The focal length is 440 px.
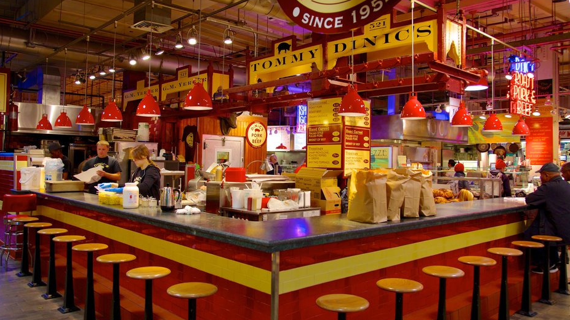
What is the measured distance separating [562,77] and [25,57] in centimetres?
1843

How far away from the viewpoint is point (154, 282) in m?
4.18

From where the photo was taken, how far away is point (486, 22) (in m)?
10.2

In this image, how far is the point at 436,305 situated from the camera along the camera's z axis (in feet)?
14.2

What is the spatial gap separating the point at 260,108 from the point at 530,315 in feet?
18.8

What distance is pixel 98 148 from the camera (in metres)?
7.25

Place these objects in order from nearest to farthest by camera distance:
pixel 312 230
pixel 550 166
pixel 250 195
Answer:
pixel 312 230, pixel 250 195, pixel 550 166

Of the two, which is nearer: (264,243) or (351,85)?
(264,243)

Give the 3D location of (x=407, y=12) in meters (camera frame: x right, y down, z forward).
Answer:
(2.17, -2.61, 7.71)

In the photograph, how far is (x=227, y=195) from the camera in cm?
489

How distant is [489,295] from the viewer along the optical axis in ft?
15.8

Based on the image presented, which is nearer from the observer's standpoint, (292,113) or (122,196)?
(122,196)

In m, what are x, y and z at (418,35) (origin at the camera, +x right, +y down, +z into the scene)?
(1.64, -1.53, 5.36)

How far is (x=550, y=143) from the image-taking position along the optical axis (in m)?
12.1

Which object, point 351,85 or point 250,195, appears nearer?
point 250,195

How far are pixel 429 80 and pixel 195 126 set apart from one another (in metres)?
7.62

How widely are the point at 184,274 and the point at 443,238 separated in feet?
8.53

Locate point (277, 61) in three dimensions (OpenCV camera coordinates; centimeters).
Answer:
(-13, -163, 723)

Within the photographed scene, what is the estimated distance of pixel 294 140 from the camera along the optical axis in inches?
621

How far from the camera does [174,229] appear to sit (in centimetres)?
377

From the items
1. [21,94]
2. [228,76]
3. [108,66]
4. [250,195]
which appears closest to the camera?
[250,195]

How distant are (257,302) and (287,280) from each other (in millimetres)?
272

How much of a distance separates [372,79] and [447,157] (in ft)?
15.7
